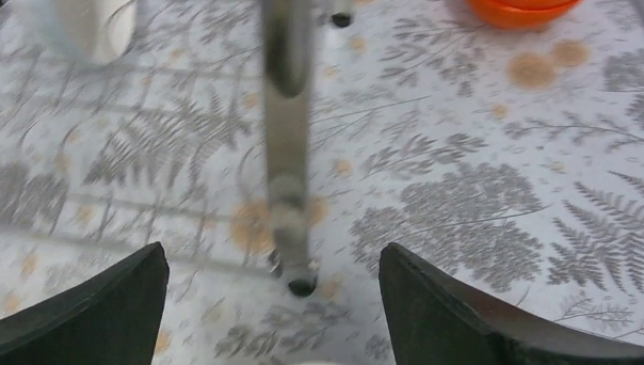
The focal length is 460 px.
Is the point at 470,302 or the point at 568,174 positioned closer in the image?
the point at 470,302

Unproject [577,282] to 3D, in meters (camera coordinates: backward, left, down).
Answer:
(-0.358, -0.188, 0.074)

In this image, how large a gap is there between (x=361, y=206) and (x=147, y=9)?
0.309 m

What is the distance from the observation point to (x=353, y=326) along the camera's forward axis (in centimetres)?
34.5

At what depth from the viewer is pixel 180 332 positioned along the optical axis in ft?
1.122

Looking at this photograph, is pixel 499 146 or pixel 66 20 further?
pixel 499 146

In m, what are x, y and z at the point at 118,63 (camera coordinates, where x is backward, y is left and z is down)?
(-0.445, 0.204, -0.119)

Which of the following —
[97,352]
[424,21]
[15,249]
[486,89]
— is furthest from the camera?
[424,21]

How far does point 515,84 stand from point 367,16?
0.152 meters

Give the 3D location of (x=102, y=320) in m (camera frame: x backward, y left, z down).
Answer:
(-0.091, 0.046, 0.029)

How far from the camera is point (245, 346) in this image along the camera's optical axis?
0.339 metres

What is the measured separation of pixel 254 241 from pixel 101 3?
0.819ft

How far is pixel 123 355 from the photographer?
0.103 metres

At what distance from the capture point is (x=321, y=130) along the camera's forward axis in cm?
41.2

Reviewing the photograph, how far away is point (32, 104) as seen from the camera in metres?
0.428

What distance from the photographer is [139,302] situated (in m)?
0.115

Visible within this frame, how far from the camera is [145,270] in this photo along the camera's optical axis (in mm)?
121

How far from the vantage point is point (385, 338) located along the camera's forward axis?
34.1 centimetres

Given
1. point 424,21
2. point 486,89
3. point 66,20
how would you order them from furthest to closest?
1. point 424,21
2. point 486,89
3. point 66,20

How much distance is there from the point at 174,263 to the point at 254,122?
144 millimetres

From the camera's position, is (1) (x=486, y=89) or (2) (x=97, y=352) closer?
(2) (x=97, y=352)

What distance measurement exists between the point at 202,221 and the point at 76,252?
0.110 meters

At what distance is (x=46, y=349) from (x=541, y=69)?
45.4 centimetres
